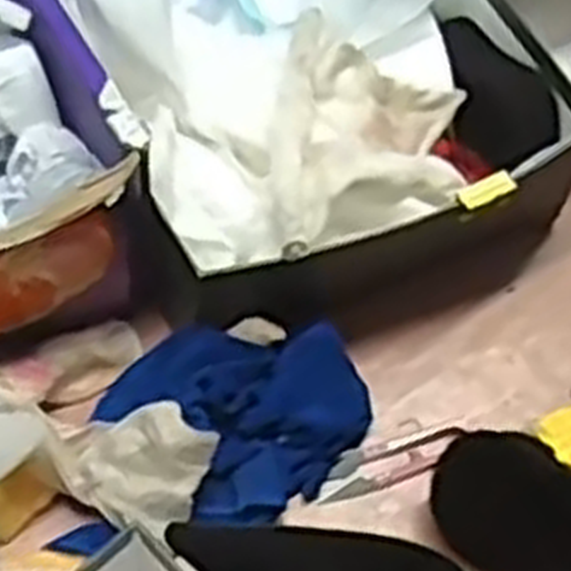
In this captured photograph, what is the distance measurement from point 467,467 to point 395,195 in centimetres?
15.3

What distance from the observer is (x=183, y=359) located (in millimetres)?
683

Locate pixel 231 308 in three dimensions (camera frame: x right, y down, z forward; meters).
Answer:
(-0.030, 0.013, 0.706)

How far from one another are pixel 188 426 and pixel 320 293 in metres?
0.117

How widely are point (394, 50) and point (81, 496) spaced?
356 millimetres

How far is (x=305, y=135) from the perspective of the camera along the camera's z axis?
0.728 m

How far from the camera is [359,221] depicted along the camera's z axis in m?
0.715

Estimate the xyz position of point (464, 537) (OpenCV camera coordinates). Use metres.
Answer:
(0.094, 0.134, 0.692)

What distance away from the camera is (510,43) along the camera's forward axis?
799mm

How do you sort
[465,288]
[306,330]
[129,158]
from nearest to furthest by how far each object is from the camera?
1. [129,158]
2. [306,330]
3. [465,288]

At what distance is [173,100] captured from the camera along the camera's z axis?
71.0 centimetres

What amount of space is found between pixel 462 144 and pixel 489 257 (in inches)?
2.84

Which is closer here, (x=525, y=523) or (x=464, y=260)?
(x=525, y=523)

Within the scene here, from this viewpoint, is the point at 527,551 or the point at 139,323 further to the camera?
the point at 139,323

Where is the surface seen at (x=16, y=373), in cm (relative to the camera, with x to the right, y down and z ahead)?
(-14.6, 4.8, 68.6)

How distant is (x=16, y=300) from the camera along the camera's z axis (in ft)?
2.212

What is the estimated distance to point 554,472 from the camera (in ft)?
2.224

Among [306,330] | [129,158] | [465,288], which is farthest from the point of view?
[465,288]

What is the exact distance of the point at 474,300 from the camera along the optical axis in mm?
785

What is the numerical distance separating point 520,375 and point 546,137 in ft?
0.462

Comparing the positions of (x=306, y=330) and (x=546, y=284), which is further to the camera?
(x=546, y=284)

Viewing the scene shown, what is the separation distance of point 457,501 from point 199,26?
337mm

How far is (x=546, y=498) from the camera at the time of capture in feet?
2.224
